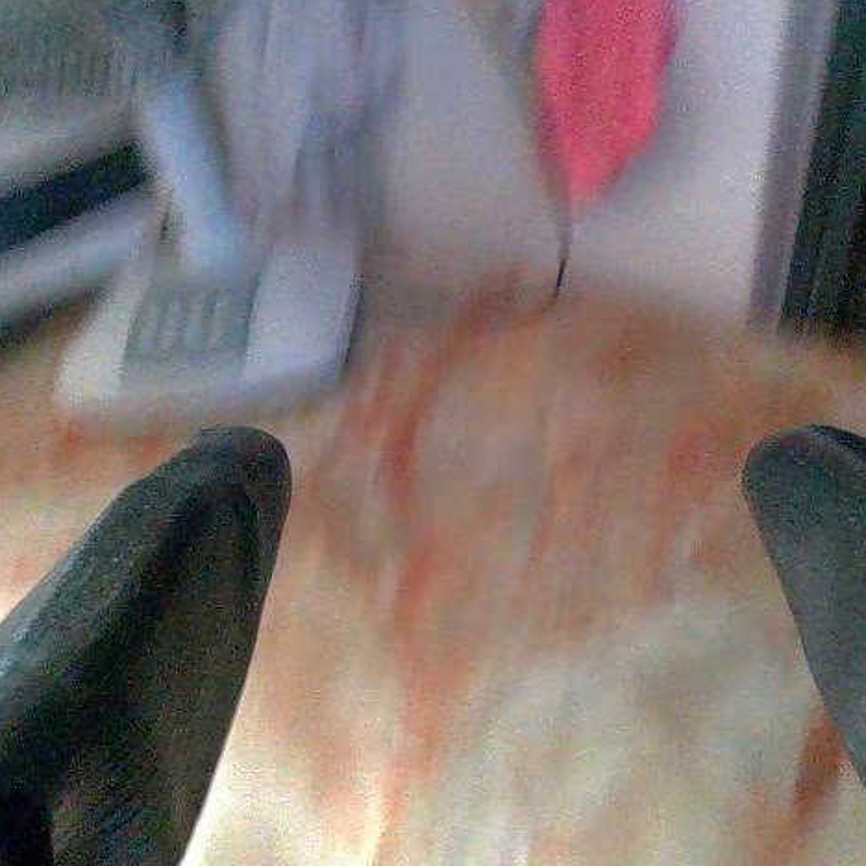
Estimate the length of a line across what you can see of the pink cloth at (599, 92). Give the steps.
Actual size ≈ 9.6 cm
Edges: (539, 92), (663, 92)
Size in the image = 663 − 539 = 124 px
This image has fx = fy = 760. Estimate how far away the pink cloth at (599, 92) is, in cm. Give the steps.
Distance from the camera = focal length × actual size ÷ size in the image = 760 × 9.6 ÷ 124 = 58.8 cm
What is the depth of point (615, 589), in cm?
38.5
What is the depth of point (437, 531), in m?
0.432
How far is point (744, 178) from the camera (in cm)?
59.7
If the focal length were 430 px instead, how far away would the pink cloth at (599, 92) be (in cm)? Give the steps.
Distance from the camera = focal length × actual size ÷ size in the image = 430 × 9.6 ÷ 124 = 33.3 cm
